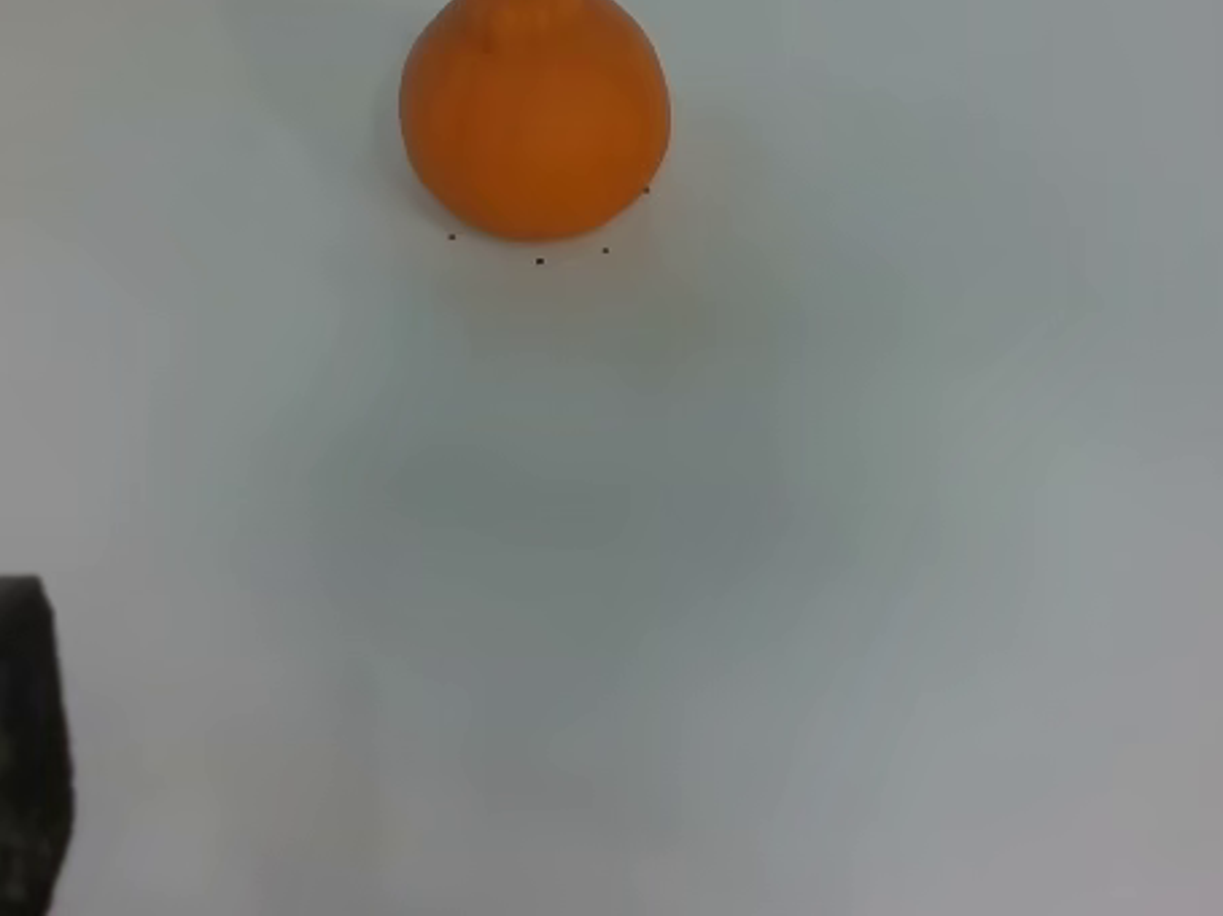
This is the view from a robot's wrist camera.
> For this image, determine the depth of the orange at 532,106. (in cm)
Estimated at 42.0 cm.
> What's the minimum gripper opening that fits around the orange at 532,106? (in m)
0.075 m or so.
